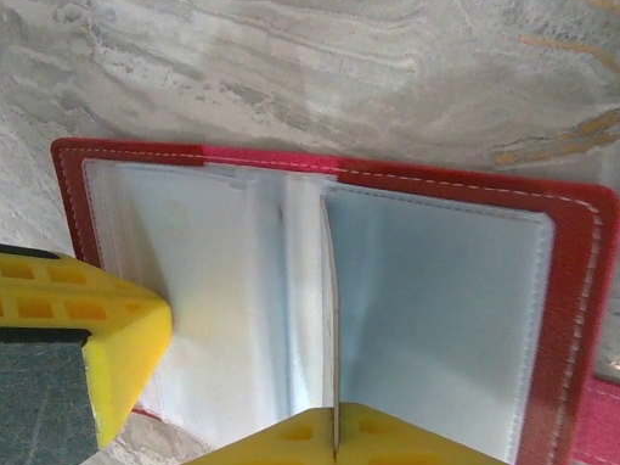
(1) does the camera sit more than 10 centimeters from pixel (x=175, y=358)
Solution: yes
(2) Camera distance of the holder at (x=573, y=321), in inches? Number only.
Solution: 3.7
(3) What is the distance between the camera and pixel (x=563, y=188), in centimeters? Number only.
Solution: 8.8
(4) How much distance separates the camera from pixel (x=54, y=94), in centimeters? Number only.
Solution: 16.4
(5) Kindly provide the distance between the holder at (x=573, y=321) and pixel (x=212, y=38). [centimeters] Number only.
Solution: 10.8
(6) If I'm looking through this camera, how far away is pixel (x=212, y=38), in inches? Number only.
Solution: 4.9
